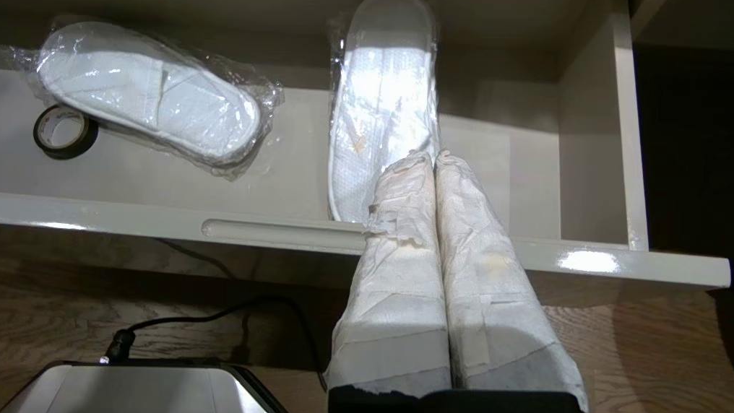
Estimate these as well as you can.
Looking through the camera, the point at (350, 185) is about 43.9 centimeters away.
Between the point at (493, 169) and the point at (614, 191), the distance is 15.1 centimeters.
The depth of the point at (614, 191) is 32.6 centimeters.
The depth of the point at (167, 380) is 63.5 centimeters.
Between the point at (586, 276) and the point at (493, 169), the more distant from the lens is the point at (493, 169).
